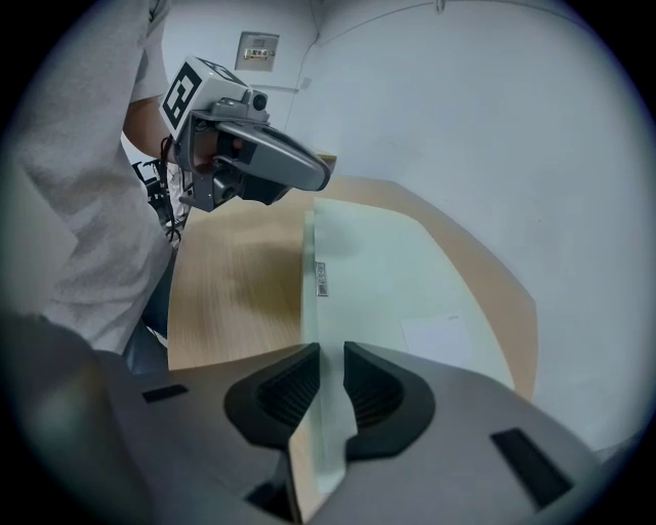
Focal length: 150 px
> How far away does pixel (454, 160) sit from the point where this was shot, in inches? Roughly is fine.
22 inches
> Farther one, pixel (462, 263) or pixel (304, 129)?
pixel (304, 129)
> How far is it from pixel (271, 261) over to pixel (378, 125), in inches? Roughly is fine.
49 inches
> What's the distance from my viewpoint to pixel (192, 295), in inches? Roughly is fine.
7 inches
